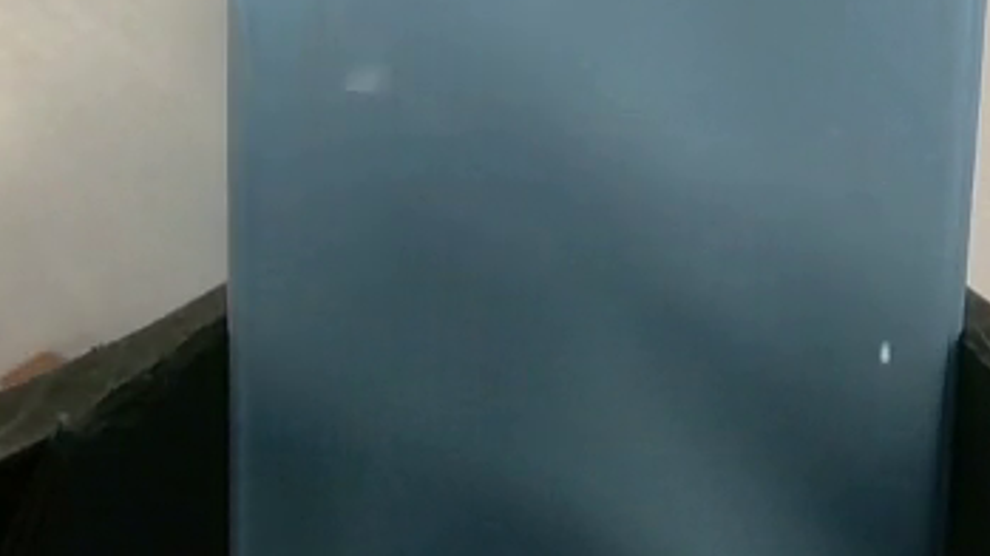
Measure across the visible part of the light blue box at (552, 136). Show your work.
Real size ≈ 7.0 cm
Edge pixels: (231, 136), (974, 136)
Size in pixels = 974 - 231 = 743 px
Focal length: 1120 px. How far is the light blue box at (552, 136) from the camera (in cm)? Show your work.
Distance from the camera = focal length × real size / size in pixels = 1120 × 7.0 / 743 = 10.6 cm
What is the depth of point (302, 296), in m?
0.10
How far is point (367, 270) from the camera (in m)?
0.10
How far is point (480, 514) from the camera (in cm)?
10.6
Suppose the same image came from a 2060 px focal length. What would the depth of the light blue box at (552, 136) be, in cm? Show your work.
Distance from the camera = focal length × real size / size in pixels = 2060 × 7.0 / 743 = 19.4 cm
